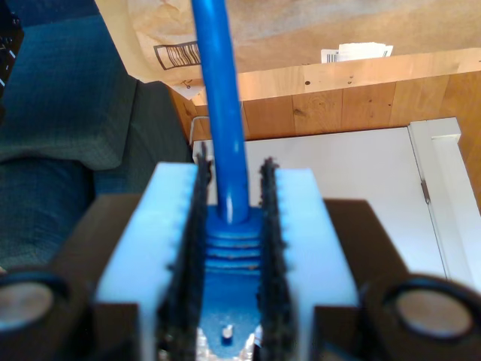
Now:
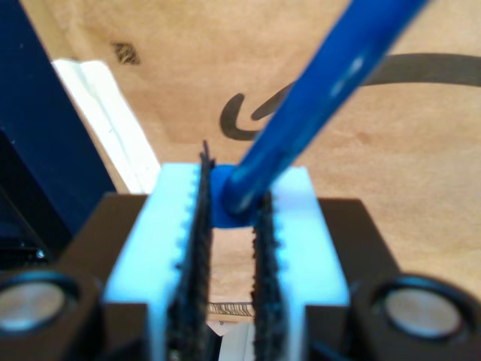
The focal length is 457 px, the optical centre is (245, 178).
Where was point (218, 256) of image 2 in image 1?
out of view
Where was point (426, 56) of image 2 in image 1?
out of view
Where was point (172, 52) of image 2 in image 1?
out of view
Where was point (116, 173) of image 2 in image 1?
out of view
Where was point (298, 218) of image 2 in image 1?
moved
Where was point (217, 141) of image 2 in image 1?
out of view
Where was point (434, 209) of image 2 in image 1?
out of view
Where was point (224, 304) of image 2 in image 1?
[187, 46]
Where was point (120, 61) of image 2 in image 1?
out of view
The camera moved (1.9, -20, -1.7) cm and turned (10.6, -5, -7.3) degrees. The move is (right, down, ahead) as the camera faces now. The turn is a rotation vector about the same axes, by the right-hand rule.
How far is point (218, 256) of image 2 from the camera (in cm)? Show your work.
In image 1: out of view, so can't triangulate
Estimated depth: about 48.3 cm
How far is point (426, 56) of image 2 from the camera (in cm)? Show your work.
In image 1: out of view, so can't triangulate
Estimated depth: about 31.5 cm
